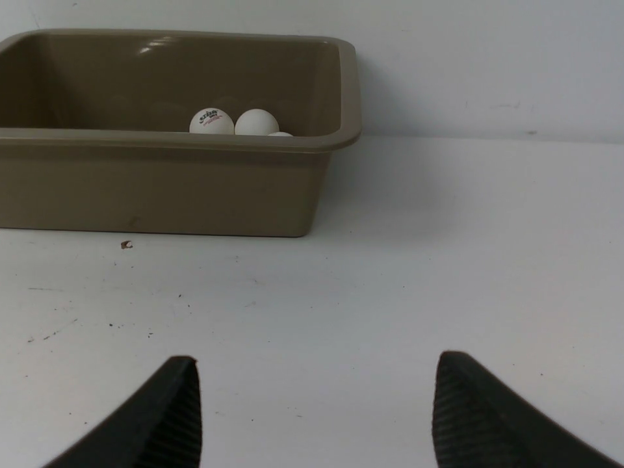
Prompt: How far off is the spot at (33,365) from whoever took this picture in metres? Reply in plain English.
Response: The estimated depth of the spot at (33,365) from the camera is 0.323 m.

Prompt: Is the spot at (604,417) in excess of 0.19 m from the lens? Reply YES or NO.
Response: YES

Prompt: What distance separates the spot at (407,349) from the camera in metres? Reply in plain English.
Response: The z-distance from the camera to the spot at (407,349) is 0.341 m.

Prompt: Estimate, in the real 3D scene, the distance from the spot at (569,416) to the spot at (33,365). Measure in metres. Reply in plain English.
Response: A straight line from the spot at (569,416) to the spot at (33,365) would be 0.286 m long.

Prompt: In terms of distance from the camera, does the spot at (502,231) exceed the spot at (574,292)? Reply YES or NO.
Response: YES

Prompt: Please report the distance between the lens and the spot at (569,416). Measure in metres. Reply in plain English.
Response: The camera is separated from the spot at (569,416) by 0.303 m.

